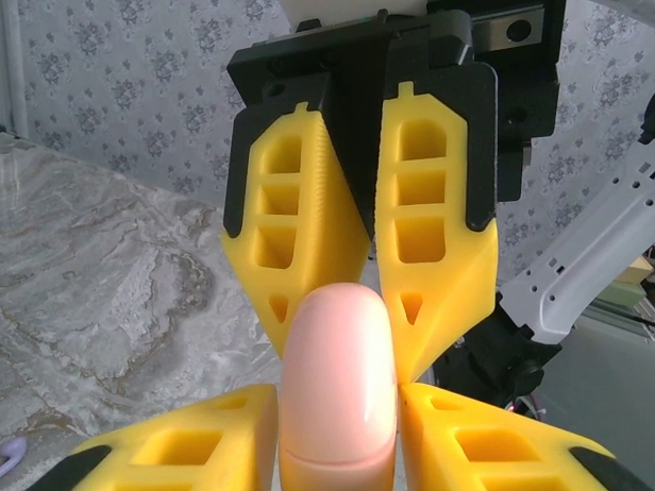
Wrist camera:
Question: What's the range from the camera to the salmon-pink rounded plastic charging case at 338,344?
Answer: About 7.0 cm.

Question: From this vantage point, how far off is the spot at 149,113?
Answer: About 68.2 cm.

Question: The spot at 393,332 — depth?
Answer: About 8.8 cm.

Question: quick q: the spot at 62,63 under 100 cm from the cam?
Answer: Yes.

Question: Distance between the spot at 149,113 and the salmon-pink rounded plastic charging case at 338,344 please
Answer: About 71.6 cm.

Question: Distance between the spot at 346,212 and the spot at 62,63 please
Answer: About 72.7 cm.

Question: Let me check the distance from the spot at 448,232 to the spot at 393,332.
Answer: About 2.4 cm.

